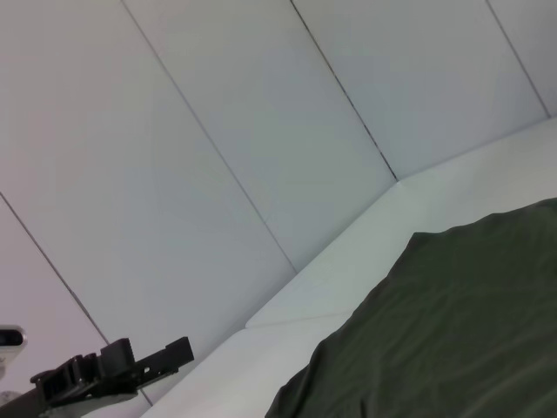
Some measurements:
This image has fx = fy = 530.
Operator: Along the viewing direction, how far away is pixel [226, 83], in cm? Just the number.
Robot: 113.1
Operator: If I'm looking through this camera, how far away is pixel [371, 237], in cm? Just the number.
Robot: 99.7
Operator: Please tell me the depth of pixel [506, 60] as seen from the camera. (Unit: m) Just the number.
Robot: 0.982
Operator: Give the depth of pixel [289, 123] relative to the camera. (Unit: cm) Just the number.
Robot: 118.7
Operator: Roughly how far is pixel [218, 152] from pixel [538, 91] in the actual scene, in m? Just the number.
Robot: 0.616
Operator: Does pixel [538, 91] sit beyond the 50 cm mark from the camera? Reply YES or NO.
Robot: YES
